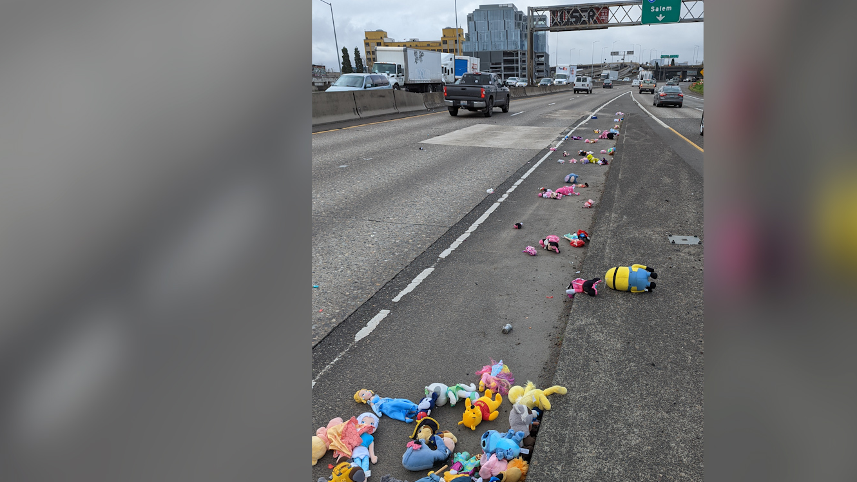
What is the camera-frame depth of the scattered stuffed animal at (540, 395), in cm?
354.3
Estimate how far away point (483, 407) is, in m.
3.625
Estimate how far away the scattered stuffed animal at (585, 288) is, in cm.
539.1
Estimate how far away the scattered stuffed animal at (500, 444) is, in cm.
319.5
